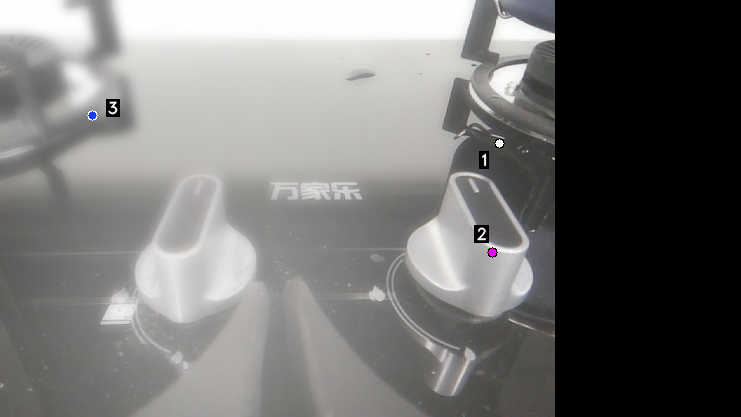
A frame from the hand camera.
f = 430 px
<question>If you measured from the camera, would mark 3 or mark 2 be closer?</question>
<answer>mark 2</answer>
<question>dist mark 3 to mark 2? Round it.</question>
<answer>around 25cm</answer>
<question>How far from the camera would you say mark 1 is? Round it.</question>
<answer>around 26cm</answer>
